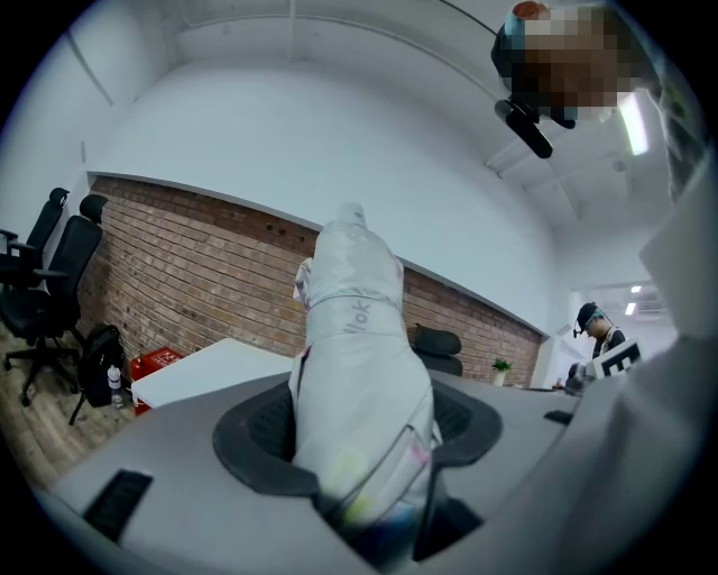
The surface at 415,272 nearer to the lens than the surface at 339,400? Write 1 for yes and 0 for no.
0
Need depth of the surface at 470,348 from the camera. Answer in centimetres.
117.7 centimetres.
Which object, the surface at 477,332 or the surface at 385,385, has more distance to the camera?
The farther one is the surface at 477,332.
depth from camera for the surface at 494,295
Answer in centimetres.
109.6 centimetres.
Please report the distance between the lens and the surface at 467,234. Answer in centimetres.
105.0 centimetres.
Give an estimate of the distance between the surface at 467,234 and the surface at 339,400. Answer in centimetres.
Around 132.2 centimetres.
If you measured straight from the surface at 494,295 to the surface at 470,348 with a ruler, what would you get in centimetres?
Best guess: 45.6 centimetres.
